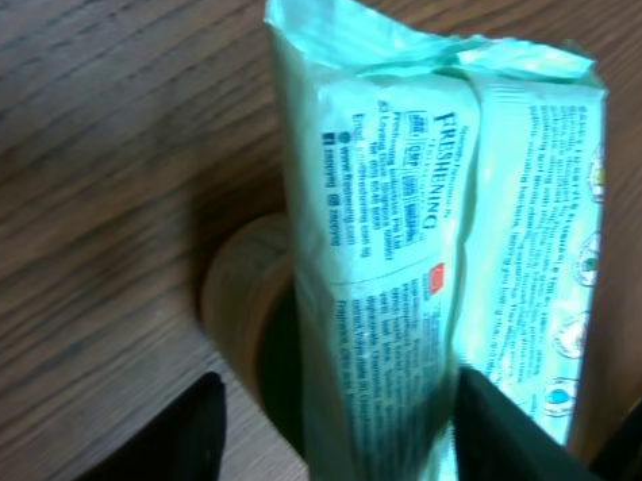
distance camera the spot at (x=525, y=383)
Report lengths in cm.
9.0 centimeters

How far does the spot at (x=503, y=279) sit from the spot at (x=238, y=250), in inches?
3.7 inches

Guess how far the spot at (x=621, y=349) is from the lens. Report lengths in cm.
33.5 centimeters

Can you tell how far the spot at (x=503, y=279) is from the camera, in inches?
3.1 inches

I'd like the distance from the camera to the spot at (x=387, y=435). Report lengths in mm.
77 millimeters

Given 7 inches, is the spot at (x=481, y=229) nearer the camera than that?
yes

